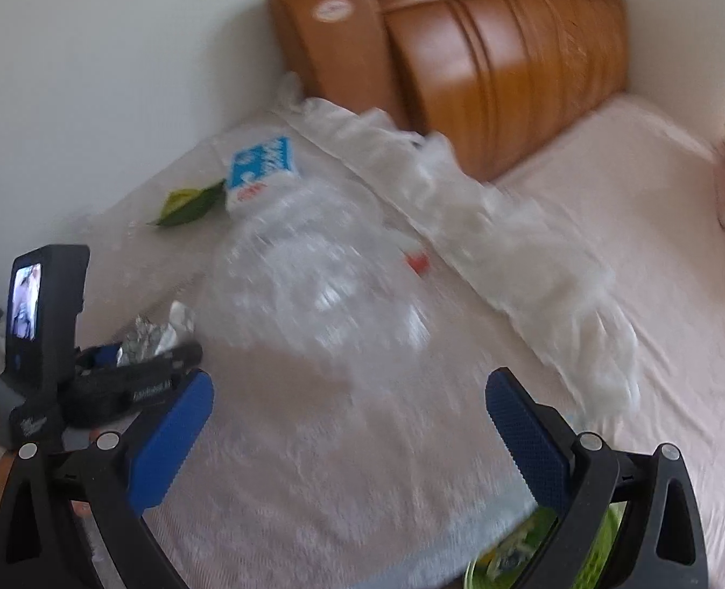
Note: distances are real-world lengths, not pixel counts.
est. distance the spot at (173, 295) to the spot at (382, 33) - 18.1 inches.
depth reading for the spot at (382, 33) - 15.1 inches.
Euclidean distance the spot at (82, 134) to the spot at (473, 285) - 22.1 inches.
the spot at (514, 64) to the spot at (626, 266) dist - 19.1 inches.
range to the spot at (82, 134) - 12.6 inches.
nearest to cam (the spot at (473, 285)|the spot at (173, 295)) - The spot at (473, 285).
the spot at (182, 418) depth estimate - 3.4 inches.
